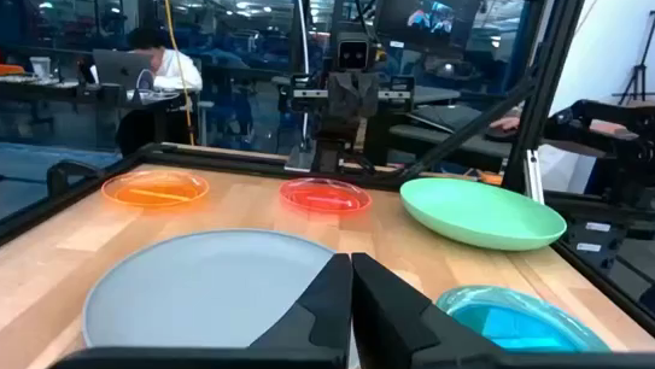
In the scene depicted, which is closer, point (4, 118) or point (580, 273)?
point (580, 273)

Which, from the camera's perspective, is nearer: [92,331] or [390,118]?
[92,331]

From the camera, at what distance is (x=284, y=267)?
0.44 m

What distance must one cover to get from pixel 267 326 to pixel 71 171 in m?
0.45

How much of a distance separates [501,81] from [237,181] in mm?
3020

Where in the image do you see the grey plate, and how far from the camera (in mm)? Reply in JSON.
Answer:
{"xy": [211, 286], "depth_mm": 384}

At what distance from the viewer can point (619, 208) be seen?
0.76m

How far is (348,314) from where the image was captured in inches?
2.71

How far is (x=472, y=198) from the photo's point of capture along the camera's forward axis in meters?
0.69

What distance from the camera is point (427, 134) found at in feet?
3.36

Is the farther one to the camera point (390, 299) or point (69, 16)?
point (69, 16)

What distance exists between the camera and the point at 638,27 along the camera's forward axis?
2.39 metres

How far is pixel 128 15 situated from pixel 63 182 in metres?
3.08

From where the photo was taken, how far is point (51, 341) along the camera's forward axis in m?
0.29

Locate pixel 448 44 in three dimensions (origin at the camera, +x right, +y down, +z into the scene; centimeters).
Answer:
(35.2, -41.0, 117.2)

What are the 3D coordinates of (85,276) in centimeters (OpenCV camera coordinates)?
(-24.7, 9.4, 38.1)

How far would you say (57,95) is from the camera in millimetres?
1843

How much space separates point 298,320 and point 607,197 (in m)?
0.93
